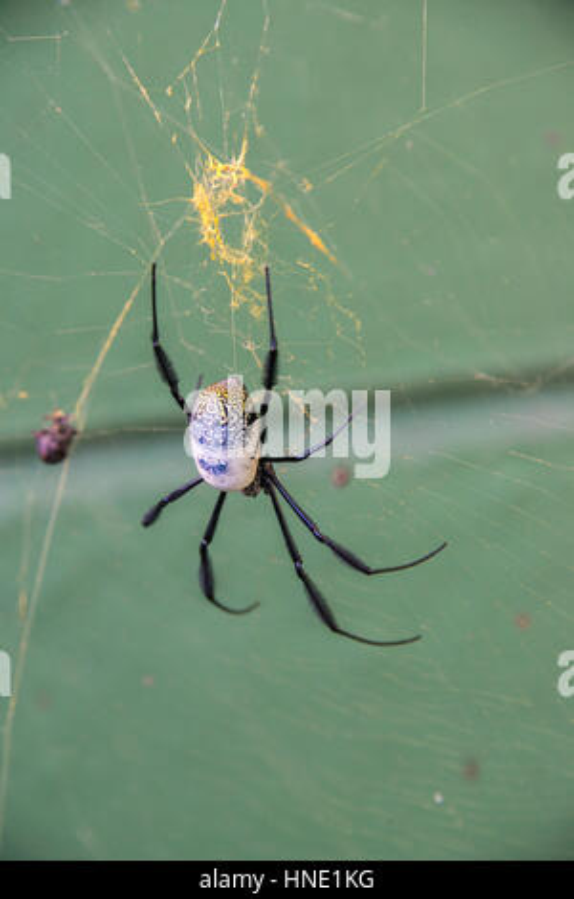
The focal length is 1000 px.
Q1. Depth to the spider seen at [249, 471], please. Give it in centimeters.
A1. 21.1 cm.

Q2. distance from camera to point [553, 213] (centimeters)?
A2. 23.0 cm.

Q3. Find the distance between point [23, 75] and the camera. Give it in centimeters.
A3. 22.0 cm.

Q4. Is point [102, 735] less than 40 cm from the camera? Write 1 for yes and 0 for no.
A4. 1

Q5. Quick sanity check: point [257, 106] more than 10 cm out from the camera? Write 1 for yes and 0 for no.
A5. 1

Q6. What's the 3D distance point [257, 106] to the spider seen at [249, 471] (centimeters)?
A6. 8.0 cm.

